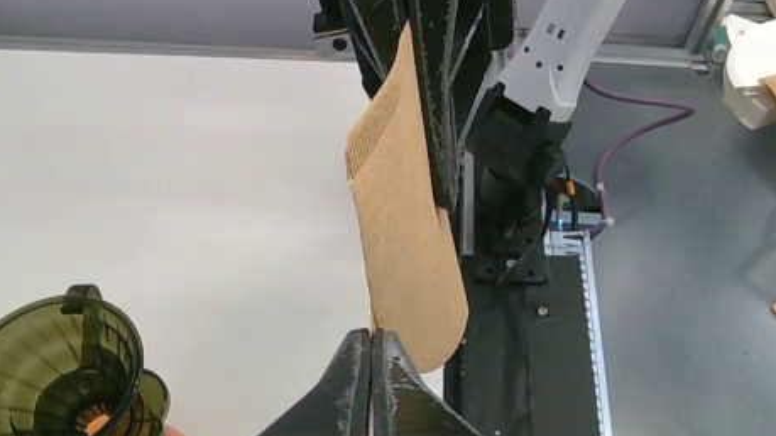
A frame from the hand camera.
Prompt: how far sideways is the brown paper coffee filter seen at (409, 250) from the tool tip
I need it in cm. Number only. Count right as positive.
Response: 1.0

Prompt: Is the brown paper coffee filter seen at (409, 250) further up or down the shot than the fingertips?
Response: up

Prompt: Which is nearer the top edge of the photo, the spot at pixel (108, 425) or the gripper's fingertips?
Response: the gripper's fingertips

